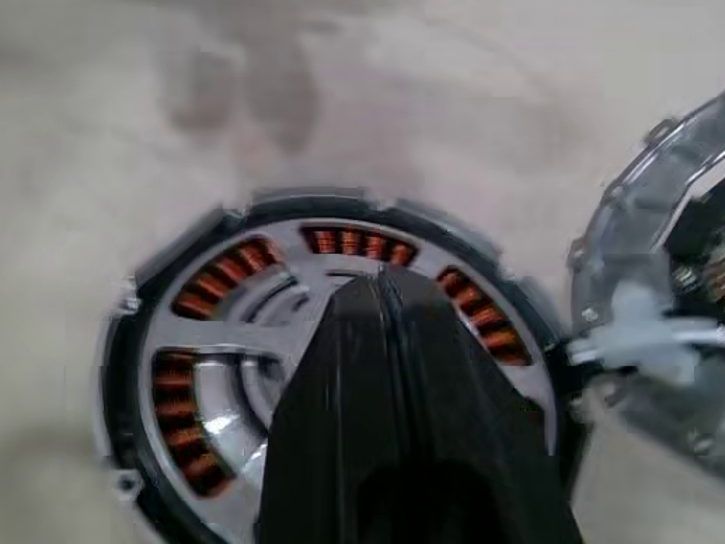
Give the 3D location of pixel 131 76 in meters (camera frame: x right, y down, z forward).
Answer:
(-0.089, -0.075, 0.205)

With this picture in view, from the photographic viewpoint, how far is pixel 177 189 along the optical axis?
171 millimetres

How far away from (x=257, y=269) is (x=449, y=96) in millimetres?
152

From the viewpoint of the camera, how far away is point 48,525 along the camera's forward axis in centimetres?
10.6

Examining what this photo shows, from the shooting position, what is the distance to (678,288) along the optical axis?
0.374ft

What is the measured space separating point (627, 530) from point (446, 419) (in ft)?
0.296

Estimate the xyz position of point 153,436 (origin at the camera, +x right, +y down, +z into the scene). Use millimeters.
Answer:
(-37, 29, 97)

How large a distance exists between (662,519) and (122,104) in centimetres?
20.3

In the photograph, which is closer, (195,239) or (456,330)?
(456,330)

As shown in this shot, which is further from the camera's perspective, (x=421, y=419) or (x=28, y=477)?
(x=28, y=477)

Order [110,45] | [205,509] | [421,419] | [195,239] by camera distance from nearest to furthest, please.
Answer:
1. [421,419]
2. [205,509]
3. [195,239]
4. [110,45]

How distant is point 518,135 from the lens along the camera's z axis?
8.89 inches

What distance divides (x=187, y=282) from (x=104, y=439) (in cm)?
3.3

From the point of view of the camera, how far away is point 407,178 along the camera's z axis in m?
0.195

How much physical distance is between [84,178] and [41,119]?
0.035 metres

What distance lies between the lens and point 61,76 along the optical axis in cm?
19.8

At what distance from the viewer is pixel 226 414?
102mm

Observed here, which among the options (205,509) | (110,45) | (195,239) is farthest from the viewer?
(110,45)

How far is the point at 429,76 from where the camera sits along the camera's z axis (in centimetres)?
24.5

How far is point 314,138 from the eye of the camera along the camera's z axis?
0.200 metres

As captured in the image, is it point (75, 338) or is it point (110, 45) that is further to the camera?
point (110, 45)

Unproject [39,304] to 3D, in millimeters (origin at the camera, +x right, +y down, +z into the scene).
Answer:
(-82, 8, 136)

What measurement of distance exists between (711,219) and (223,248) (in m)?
0.101
